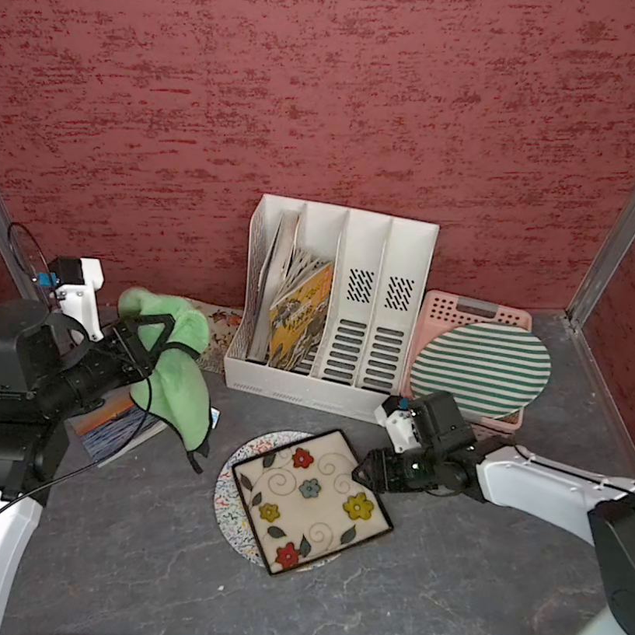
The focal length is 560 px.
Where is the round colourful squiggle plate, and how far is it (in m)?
(233, 516), 0.925 m
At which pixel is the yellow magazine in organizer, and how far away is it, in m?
(294, 321), 1.011 m
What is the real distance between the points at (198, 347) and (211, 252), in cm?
53.2
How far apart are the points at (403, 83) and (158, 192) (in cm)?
46.8
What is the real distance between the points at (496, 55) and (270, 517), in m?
0.798
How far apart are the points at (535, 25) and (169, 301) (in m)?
0.674
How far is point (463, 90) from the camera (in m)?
0.896
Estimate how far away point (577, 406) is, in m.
1.082
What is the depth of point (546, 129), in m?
0.947
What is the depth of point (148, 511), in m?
0.938
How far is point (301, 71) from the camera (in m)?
0.870
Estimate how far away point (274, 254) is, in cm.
98.0
